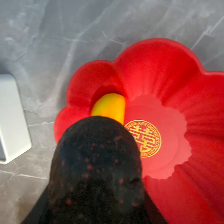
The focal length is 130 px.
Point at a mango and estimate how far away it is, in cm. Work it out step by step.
Location: (109, 107)
Endpoints: (95, 102), (125, 110)
Size in pixels = √((125 − 95)² + (110 − 102)²) = 31 px
True size ≈ 4.3 cm
Depth = focal length × true size / size in pixels = 130 × 4.3 / 31 = 18.0 cm
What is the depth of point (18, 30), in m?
0.265
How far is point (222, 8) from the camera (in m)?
0.140
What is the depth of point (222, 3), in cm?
13.9
